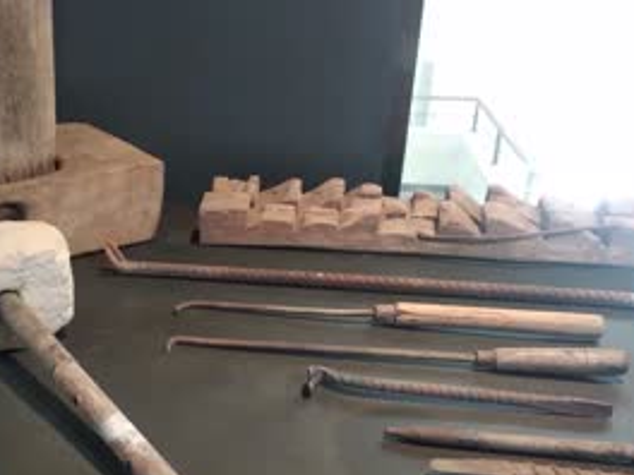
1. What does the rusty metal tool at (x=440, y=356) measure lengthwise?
1.7 feet
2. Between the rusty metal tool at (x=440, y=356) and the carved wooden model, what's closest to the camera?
the rusty metal tool
